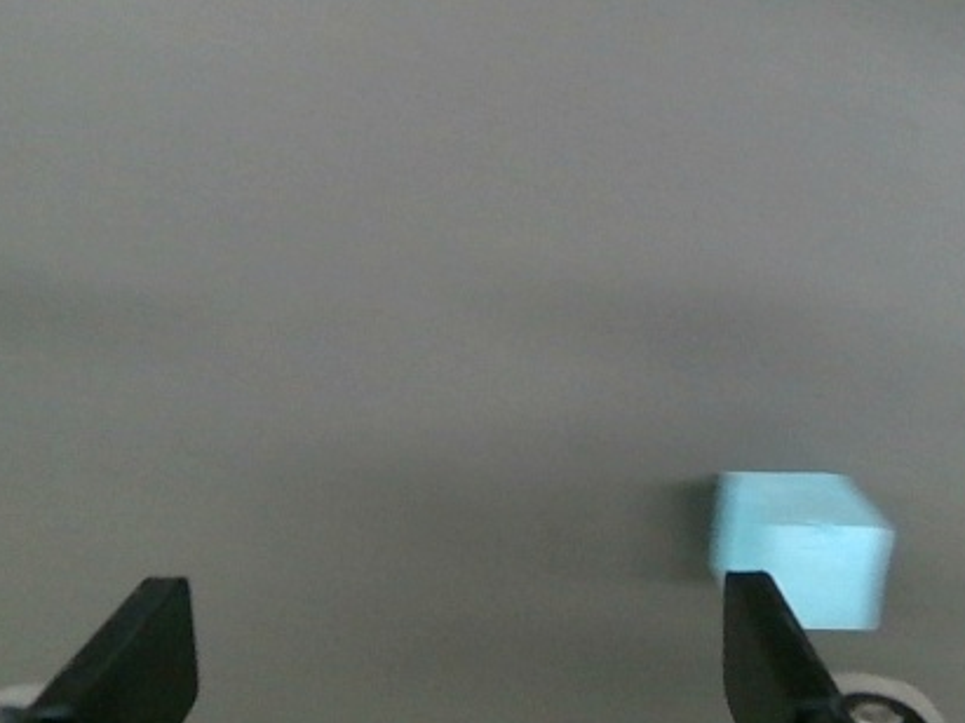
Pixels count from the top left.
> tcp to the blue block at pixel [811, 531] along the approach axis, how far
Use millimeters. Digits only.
243
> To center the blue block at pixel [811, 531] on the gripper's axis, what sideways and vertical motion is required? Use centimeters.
right 14.2, down 6.9
